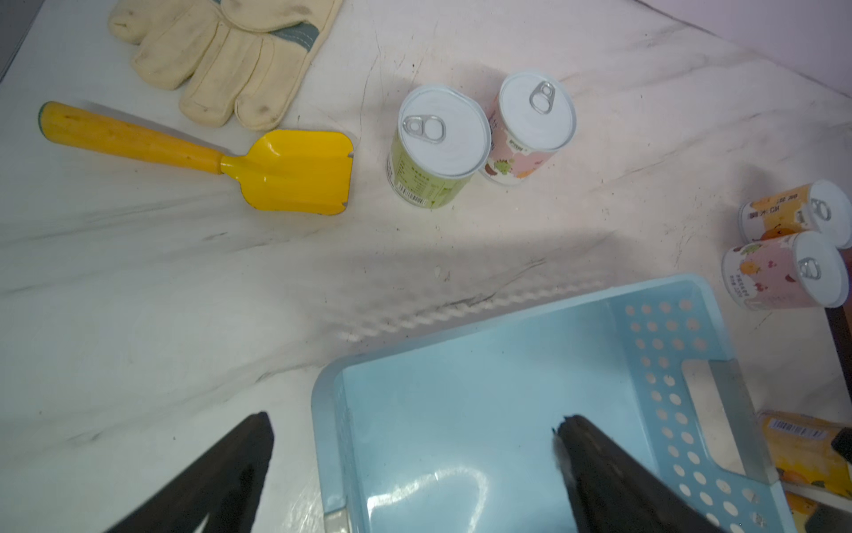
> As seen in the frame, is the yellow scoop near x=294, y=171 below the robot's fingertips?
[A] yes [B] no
B
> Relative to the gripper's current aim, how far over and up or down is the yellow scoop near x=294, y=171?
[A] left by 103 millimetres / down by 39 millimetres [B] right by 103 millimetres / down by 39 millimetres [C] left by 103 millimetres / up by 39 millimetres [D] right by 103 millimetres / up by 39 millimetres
C
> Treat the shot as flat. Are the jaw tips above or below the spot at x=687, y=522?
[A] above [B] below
A
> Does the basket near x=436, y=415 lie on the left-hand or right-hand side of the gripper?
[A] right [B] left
A
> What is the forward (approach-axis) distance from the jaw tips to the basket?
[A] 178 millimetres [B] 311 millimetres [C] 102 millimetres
C
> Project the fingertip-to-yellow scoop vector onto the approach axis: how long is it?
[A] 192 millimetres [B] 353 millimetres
A
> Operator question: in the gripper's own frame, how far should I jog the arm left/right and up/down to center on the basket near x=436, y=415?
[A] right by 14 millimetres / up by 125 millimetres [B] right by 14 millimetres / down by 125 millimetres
B
